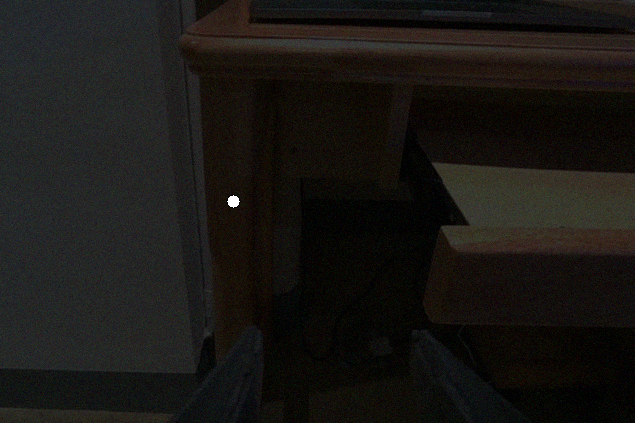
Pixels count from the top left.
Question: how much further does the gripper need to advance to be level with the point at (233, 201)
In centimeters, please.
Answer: 26.4 centimetres

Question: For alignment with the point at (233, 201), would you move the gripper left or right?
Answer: left

